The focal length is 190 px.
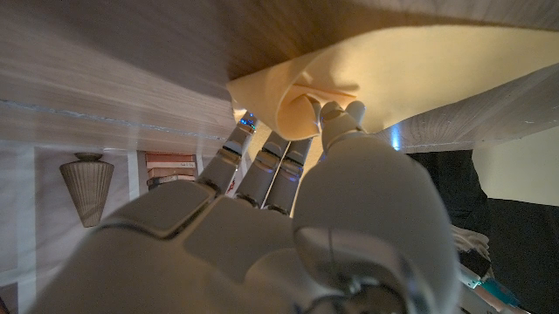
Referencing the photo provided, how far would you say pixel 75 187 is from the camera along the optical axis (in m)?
0.360

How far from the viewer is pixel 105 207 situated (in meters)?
0.390

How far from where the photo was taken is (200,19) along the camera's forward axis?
80 mm

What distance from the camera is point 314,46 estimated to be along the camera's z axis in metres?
0.097

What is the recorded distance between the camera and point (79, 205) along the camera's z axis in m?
0.362

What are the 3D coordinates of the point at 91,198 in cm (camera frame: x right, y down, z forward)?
(-35.8, 6.6, 37.5)

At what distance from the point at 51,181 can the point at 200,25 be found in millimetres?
448

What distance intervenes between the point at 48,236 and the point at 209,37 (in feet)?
1.518

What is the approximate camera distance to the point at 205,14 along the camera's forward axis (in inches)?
3.07

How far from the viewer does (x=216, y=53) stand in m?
0.100

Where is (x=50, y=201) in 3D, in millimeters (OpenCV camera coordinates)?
(-390, 63, 335)

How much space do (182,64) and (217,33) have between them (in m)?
0.032

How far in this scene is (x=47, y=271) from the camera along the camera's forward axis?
32.6cm

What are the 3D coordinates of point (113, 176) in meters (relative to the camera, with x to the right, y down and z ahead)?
(-0.339, 0.029, 0.406)

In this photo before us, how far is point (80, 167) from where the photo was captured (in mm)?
365
